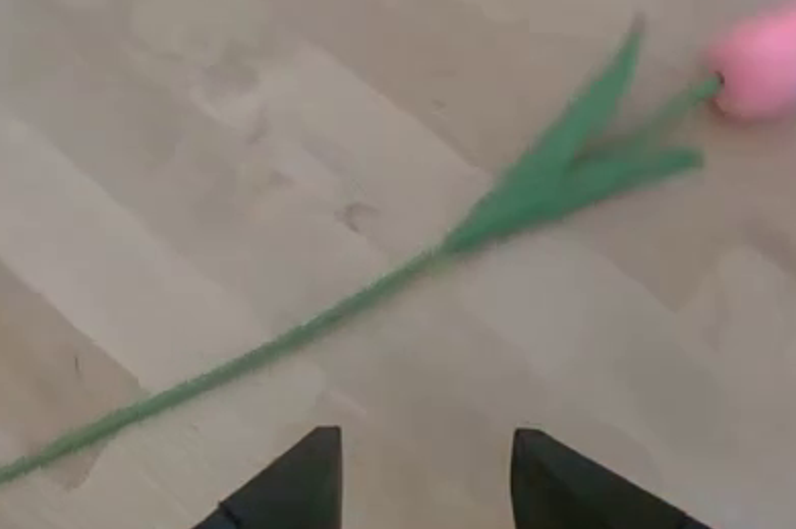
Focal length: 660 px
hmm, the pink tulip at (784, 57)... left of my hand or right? right
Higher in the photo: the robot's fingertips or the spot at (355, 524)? the robot's fingertips
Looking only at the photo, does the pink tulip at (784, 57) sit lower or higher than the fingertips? higher
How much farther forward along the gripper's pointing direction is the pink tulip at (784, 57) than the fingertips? about 0.136 m
